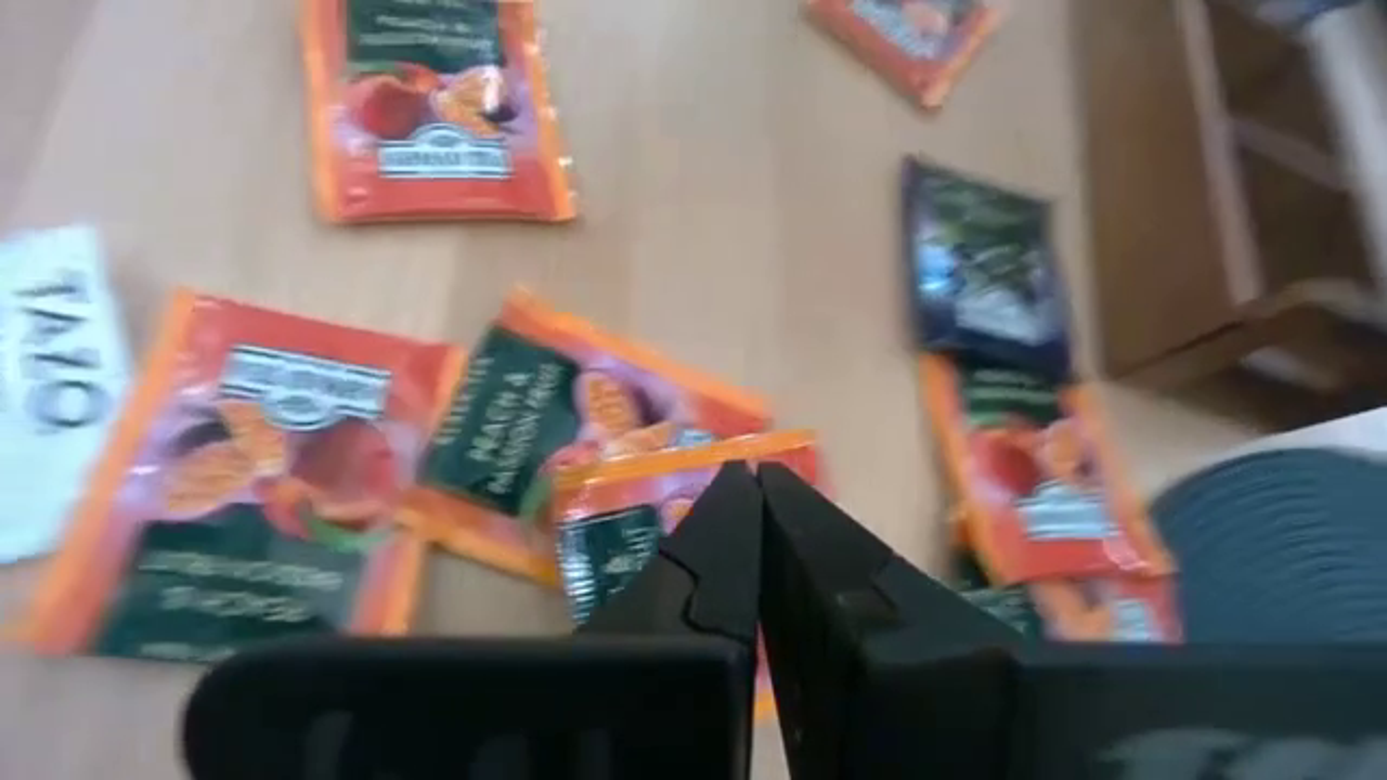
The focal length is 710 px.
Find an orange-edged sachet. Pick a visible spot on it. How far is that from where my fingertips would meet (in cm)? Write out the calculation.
Where the fingertips would meet: at (759, 505), depth ≈ 10.9 cm
Orange-edged sachet: at (430, 109), depth ≈ 19.1 cm
Forward = object depth - fingertip depth = 19.1 - 10.9 = 8.2 cm
Right of the fingertips ≈ -8.1 cm
Down from the fingertips ≈ -9.3 cm
Straight-line distance = sqrt(forward^2 + right^2 + down^2) = sqrt(8.2^2 + (-8.1)^2 + (-9.3)^2) = 14.8 cm
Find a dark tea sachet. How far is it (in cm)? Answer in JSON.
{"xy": [980, 252], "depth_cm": 24.1}
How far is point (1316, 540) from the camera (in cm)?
24.6
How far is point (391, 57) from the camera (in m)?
0.193
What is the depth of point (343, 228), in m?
0.176
